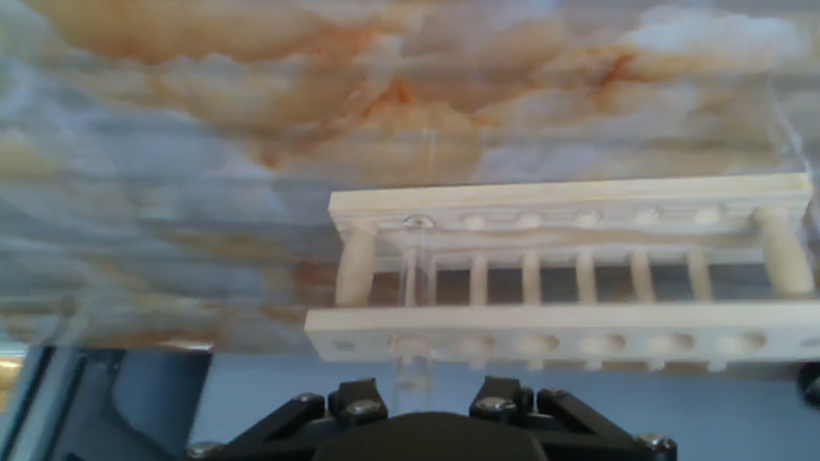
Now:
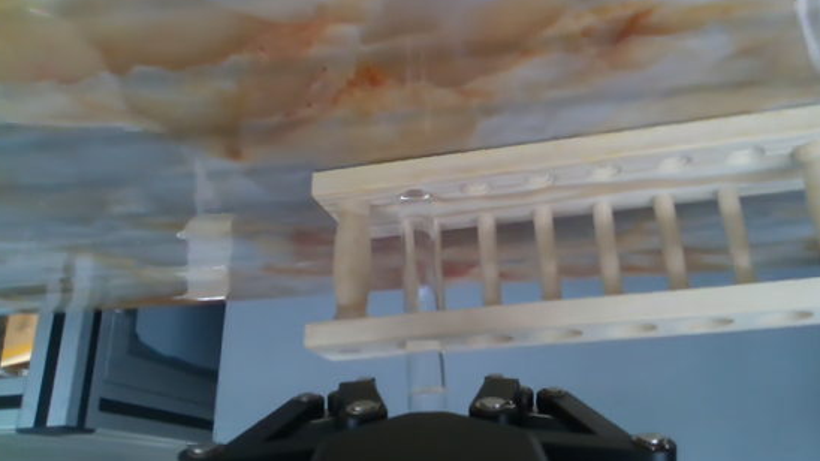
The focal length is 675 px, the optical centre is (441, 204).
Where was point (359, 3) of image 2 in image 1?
[404, 16]
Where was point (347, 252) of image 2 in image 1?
[353, 260]
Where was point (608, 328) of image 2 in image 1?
[582, 339]
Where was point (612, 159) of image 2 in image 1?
[596, 202]
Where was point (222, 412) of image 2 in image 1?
out of view
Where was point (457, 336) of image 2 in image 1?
[444, 333]
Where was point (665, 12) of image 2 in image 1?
[644, 58]
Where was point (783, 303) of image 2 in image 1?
[738, 324]
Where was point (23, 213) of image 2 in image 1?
[62, 205]
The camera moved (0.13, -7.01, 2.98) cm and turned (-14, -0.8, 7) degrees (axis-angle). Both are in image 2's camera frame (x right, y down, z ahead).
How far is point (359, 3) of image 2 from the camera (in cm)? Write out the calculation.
Same point in image 1: (404, 16)
Lens distortion: small
Corrected for the turn = (404, 16) rotated by (14, 0.8, -7) degrees = (374, -172)
Shift in y = -172 - 3 = -175 px
Pixels from centre = -172 - 204 = -376 px
Depth = (focal length * move down - pixels from centre * move ahead) / shift = (675 * (-7.01) - (-376) * 2.98) / (-175) = (-4731.75 - (-1120.48)) / (-175) = -3611.27 / (-175) = 20.6 cm
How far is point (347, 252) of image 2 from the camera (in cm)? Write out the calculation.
Same point in image 1: (353, 260)
Lens distortion: small
Corrected for the turn = (353, 260) rotated by (14, 0.8, -7) degrees = (359, 104)
Shift in y = 104 - 252 = -148 px
Pixels from centre = 104 - 204 = -100 px
Depth = (focal length * move down - pixels from centre * move ahead) / shift = (675 * (-7.01) - (-100) * 2.98) / (-148) = (-4731.75 - (-298)) / (-148) = -4433.75 / (-148) = 30.0 cm
